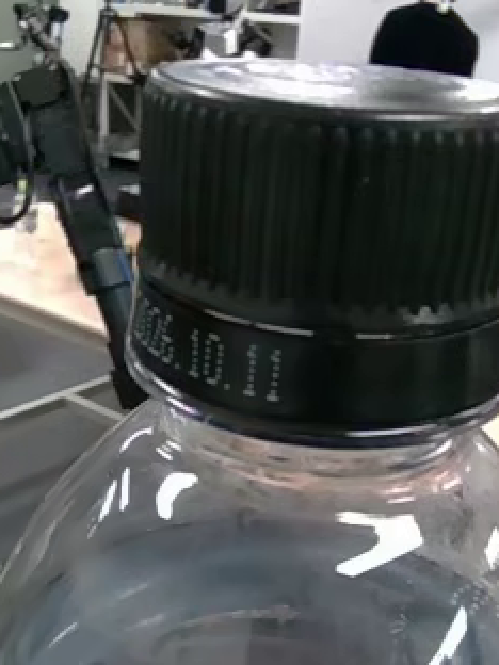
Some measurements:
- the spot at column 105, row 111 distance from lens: 765.8 cm
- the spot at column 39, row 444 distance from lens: 290.0 cm
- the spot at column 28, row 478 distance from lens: 266.5 cm
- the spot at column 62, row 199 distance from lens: 64.9 cm
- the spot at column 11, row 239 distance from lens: 248.6 cm
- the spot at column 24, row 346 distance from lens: 387.6 cm
